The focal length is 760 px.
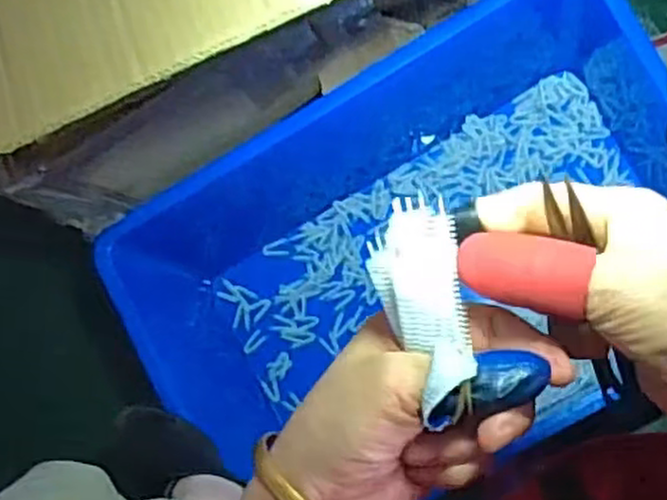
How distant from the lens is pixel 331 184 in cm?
102.1

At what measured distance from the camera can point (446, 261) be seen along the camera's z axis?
0.280 meters

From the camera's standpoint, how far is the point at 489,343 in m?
0.292

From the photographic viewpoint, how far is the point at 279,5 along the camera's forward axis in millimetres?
406

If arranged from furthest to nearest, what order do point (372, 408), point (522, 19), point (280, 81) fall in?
point (522, 19)
point (280, 81)
point (372, 408)

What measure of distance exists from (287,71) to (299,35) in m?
0.038

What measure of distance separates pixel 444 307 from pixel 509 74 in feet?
2.548

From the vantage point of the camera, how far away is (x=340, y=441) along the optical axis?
10.68 inches

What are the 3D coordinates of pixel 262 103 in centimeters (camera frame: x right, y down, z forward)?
(-6.5, -14.2, 80.2)

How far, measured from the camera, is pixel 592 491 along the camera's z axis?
0.387 m

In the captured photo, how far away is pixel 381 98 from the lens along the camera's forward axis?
99.1 centimetres

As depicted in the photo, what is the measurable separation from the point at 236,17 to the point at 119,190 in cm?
42.0

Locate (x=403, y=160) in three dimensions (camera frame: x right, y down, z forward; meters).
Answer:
(0.097, -0.116, 1.026)

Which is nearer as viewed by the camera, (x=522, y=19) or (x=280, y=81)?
(x=280, y=81)

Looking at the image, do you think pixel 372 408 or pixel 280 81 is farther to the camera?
pixel 280 81

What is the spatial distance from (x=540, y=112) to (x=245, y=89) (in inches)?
15.82

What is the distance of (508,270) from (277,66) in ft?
1.767

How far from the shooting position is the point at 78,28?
436mm

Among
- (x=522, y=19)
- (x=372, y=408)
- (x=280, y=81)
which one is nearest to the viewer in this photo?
(x=372, y=408)

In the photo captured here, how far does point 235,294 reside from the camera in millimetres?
1043

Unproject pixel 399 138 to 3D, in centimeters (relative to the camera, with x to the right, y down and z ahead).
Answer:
(9.1, -14.3, 101.8)

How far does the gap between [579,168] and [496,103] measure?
13.8cm
